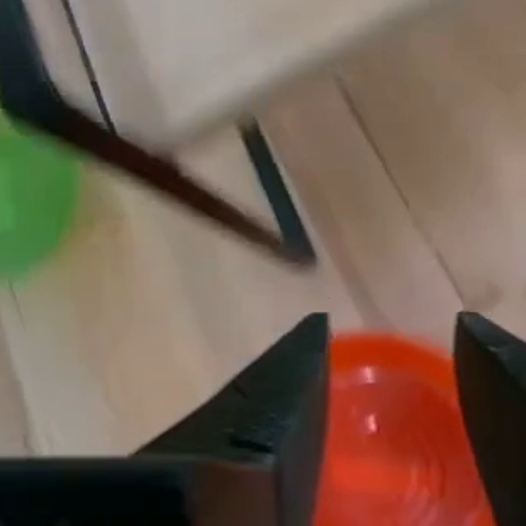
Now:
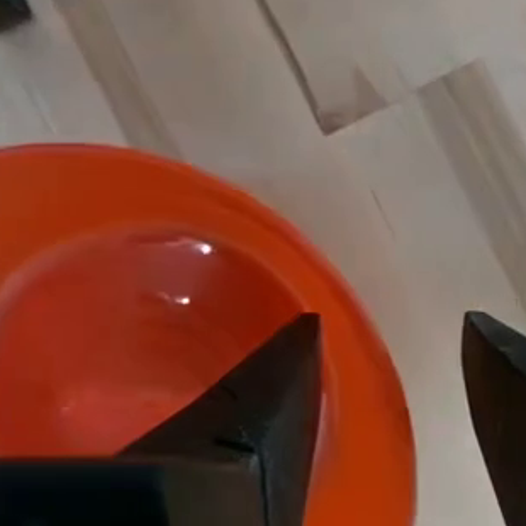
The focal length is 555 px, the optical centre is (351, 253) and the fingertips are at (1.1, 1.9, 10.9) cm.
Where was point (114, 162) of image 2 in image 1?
[352, 339]
